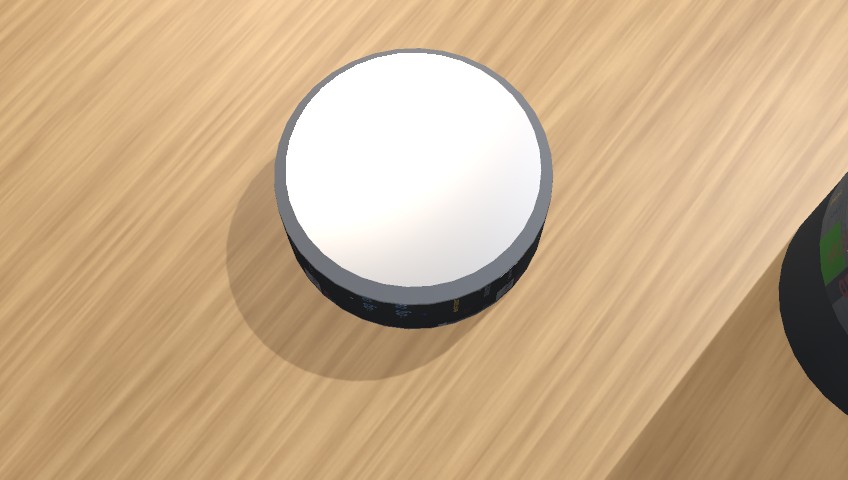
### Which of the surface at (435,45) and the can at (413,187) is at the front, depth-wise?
The can at (413,187), by the look of it.

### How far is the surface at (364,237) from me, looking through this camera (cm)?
It's 32.3 centimeters away.

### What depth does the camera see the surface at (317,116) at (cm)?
Its depth is about 33.6 centimeters.

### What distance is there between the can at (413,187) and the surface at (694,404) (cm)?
Best guess: 11.0 centimeters.

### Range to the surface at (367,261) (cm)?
Somewhere near 32.0 centimeters.

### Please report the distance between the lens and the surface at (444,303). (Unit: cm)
It's 32.2 centimeters away.

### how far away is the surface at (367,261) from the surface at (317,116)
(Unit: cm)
The distance is about 5.0 centimeters.

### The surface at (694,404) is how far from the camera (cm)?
Estimated at 34.0 centimeters.

